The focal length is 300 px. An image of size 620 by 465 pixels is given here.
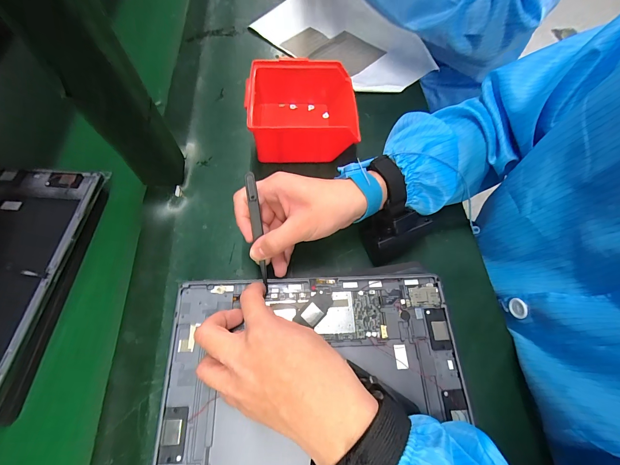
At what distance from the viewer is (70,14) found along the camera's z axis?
19.7 centimetres

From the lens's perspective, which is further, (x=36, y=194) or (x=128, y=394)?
(x=36, y=194)

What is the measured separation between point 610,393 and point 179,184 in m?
0.441

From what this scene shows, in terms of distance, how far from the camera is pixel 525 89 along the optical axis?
0.290m

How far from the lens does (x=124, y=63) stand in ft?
0.818

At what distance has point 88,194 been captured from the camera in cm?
34.0

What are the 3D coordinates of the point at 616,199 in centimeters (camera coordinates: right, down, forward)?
(24.1, -2.6, 23.2)

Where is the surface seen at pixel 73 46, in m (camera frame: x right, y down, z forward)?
(-0.168, -0.132, 0.210)

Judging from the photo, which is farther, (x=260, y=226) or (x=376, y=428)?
(x=260, y=226)

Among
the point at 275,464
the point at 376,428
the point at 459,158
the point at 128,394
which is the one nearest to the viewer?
the point at 376,428

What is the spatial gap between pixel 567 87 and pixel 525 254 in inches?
6.48

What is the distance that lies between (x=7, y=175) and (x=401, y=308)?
0.471 m

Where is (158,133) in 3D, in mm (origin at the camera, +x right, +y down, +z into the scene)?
(-161, -104, 313)

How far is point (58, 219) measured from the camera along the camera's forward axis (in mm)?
330

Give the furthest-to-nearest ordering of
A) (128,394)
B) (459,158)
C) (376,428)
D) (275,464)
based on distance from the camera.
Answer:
(459,158) → (128,394) → (275,464) → (376,428)

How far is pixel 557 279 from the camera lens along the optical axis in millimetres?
290

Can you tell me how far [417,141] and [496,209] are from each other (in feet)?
0.406

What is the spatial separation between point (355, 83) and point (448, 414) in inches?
17.13

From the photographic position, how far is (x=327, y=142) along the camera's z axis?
0.356m

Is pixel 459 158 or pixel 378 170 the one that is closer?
pixel 378 170

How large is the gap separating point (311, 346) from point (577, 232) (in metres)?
0.264

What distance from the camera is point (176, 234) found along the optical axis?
34.0 centimetres

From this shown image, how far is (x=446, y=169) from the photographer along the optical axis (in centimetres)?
30.4
